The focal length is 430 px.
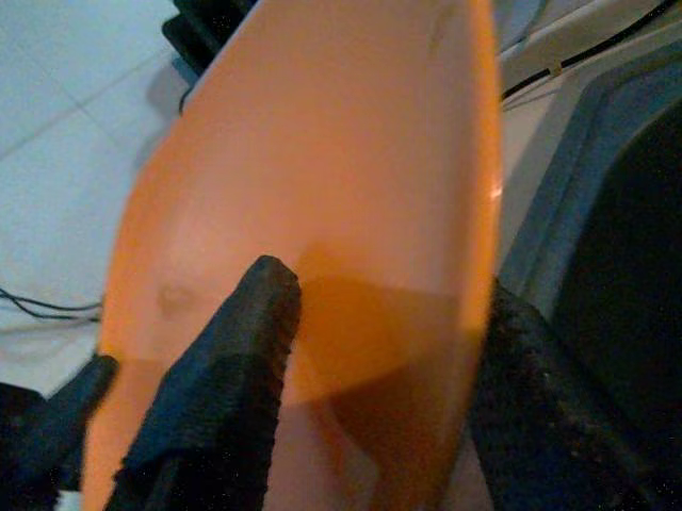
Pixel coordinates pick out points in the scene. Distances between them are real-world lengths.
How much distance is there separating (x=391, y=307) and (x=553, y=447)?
0.038 m

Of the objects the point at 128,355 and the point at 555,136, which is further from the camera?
the point at 555,136

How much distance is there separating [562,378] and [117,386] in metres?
0.218

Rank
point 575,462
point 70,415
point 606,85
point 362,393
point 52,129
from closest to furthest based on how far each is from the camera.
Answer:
point 575,462, point 362,393, point 70,415, point 606,85, point 52,129

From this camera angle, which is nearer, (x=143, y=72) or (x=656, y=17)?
(x=656, y=17)

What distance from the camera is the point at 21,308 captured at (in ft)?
2.043

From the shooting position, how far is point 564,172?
28.0 centimetres

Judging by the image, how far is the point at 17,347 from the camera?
2.032ft

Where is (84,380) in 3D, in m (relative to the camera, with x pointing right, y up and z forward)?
(-0.129, -0.066, 0.213)

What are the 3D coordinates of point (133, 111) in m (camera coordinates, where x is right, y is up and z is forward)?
(-0.367, 0.245, 0.752)

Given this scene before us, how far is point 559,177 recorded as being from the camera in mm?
280

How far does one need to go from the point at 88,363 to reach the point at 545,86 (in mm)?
415

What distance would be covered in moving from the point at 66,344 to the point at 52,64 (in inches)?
17.85

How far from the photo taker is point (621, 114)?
0.287 metres

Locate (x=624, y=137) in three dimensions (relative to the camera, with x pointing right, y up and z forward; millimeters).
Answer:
(181, 71, 270)

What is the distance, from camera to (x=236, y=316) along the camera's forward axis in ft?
0.246

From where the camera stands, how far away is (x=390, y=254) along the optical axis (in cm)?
9.4

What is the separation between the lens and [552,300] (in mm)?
217

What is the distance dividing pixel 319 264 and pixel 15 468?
0.197 meters

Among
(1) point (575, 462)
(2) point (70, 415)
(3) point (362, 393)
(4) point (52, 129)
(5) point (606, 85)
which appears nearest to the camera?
(1) point (575, 462)

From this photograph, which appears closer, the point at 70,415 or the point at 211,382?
the point at 211,382

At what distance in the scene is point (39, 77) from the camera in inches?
26.91
